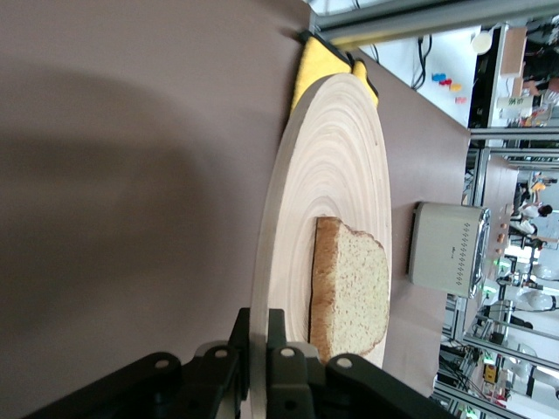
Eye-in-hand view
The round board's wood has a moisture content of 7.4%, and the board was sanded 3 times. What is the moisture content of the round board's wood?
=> The wood's moisture content is 7.4%.
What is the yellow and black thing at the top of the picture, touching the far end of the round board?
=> It looks like a glove
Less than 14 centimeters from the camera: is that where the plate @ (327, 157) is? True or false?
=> false
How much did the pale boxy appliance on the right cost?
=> Can't tell from the photo
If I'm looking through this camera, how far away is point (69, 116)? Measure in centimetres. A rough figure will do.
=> 26
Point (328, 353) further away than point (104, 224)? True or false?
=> false
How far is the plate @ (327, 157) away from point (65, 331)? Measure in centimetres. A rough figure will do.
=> 25
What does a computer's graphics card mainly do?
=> Renders images for the display
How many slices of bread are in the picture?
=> One
